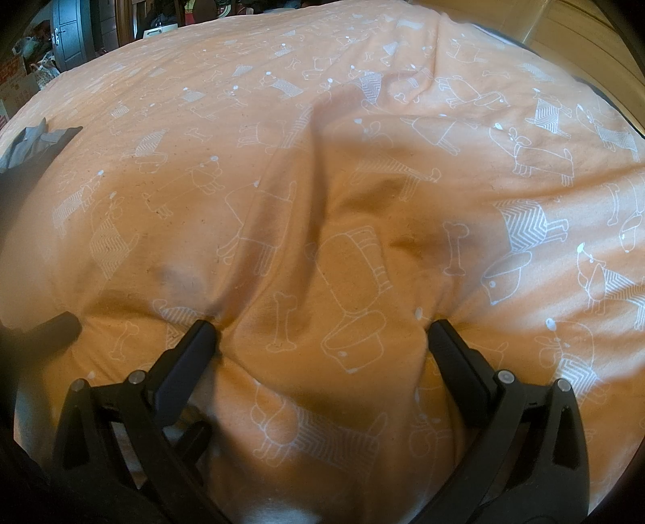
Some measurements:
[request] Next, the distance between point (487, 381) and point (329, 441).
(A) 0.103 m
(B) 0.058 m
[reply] (B) 0.058 m
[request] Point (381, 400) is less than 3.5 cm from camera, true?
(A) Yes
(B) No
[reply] (B) No
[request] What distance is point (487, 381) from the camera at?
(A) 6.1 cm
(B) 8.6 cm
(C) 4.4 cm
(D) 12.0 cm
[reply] (A) 6.1 cm
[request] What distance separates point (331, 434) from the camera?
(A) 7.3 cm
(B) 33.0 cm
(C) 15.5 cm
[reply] (A) 7.3 cm
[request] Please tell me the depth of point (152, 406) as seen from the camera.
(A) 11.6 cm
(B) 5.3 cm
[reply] (B) 5.3 cm
